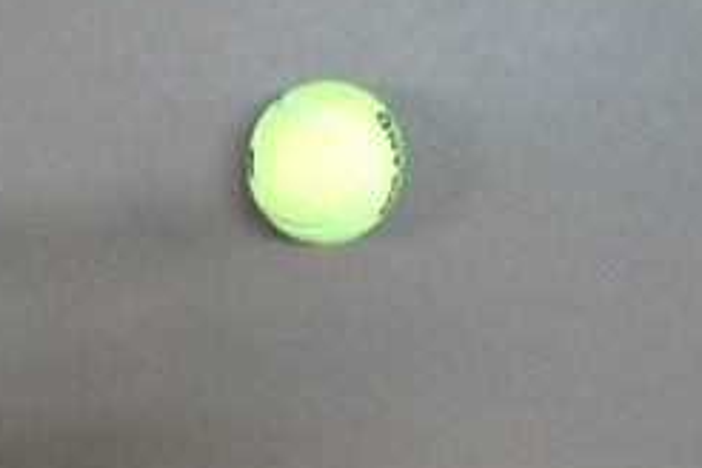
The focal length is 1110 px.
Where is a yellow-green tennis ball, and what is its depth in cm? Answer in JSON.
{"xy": [329, 138], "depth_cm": 44.5}
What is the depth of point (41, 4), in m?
0.491
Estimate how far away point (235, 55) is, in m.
0.495
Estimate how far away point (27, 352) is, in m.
0.530
